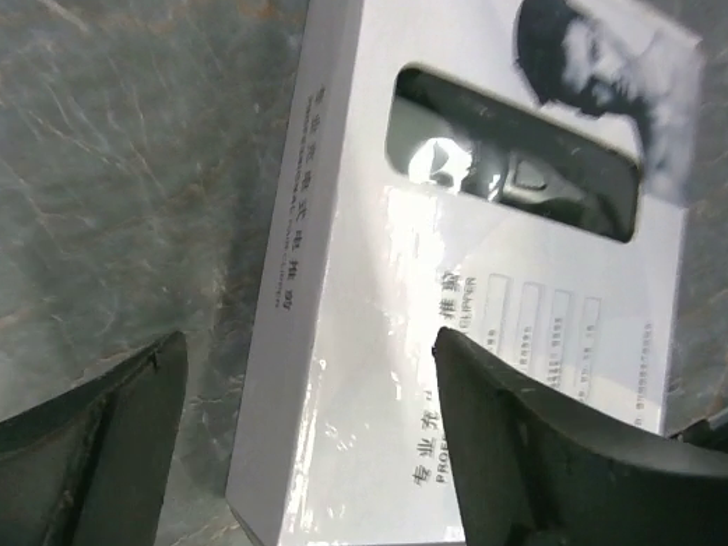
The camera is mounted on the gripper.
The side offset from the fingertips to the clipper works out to 8.6 cm to the right.
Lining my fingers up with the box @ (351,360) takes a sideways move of 1.4 cm to the right.
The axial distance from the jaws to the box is 2.4 cm.
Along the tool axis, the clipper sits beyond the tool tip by 10.4 cm.
